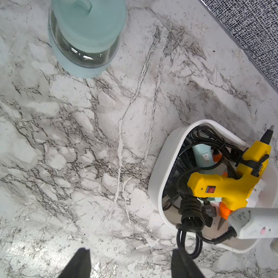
Question: Which way is the yellow glue gun located at <226, 187> from the gripper, left or right?
Answer: Right, no doubt.

Question: My fingers vs the crowded storage box located at <156, 172>: how far apart, left to right?
Answer: It comes to 4.7 cm right.

Question: If we only count the gripper's forward direction, how far is the yellow glue gun located at <226, 187> from the fingertips?
Answer: Approximately 14.5 cm.

Question: Measured only along the gripper's pointing direction, how far away from the fingertips is the crowded storage box located at <156, 172>?
Answer: Still 19.6 cm.

